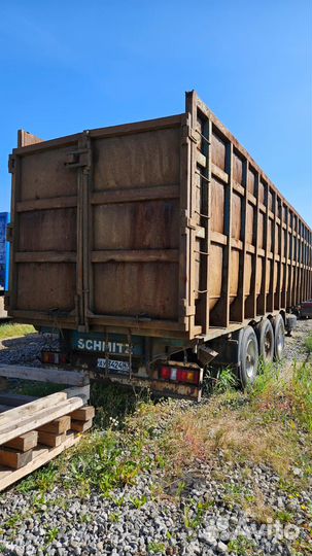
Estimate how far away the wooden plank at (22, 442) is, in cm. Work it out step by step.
Edges: (2, 446), (37, 432)
True size ~ 27.6 cm
Size in the image = sqrt((37 - 2)**2 + (446 - 432)**2) = 38 px
Focal length ~ 390 px
Depth = focal length * true size / size in the image = 390 * 27.6 / 38 = 283.3 cm
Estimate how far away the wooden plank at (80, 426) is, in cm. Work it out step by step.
Edges: (70, 426), (92, 425)
True size ~ 19.5 cm
Size in the image = sqrt((92 - 70)**2 + (426 - 425)**2) = 22 px
Depth = focal length * true size / size in the image = 390 * 19.5 / 22 = 345.7 cm
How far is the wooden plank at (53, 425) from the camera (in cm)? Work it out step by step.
Edges: (39, 432), (69, 416)
True size ~ 27.7 cm
Size in the image = sqrt((69 - 39)**2 + (432 - 416)**2) = 34 px
Depth = focal length * true size / size in the image = 390 * 27.7 / 34 = 317.7 cm
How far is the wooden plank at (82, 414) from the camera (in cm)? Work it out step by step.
Edges: (71, 418), (94, 410)
True size ~ 22.6 cm
Size in the image = sqrt((94 - 71)**2 + (418 - 410)**2) = 24 px
Depth = focal length * true size / size in the image = 390 * 22.6 / 24 = 367.2 cm
